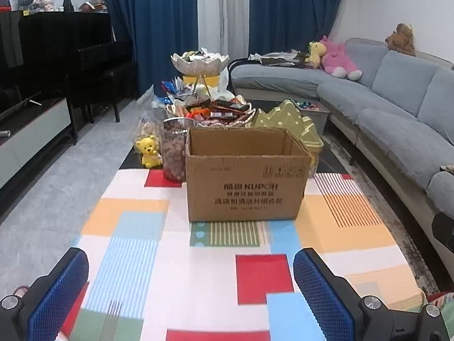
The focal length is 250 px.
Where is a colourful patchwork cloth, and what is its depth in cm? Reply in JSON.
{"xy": [190, 329], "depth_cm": 32.2}
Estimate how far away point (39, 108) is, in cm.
148.5
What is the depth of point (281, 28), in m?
2.34
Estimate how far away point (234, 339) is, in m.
0.30
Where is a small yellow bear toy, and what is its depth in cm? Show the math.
Pixel: (147, 146)
Opposite edges: (144, 137), (154, 167)
Size in pixels = sqrt((154 - 144)**2 + (167 - 137)**2) = 32 px
Physical size ~ 8.9 cm
Depth = focal length * physical size / size in pixels = 250 * 8.9 / 32 = 69.5 cm
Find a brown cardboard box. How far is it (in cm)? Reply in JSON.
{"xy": [244, 174], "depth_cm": 44.4}
